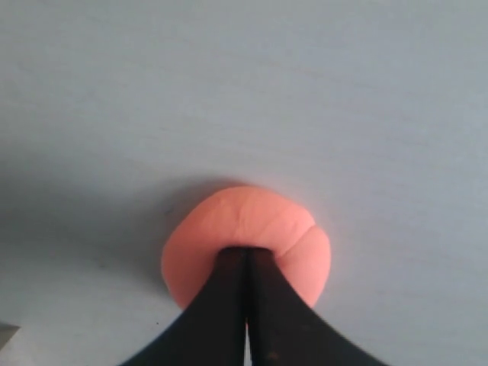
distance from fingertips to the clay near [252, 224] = 2.0 cm
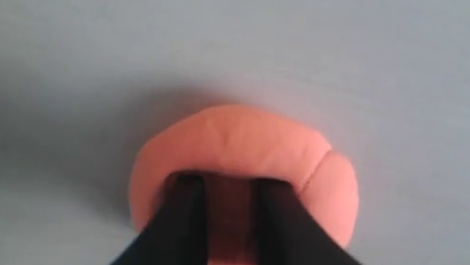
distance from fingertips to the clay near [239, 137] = 2.1 cm
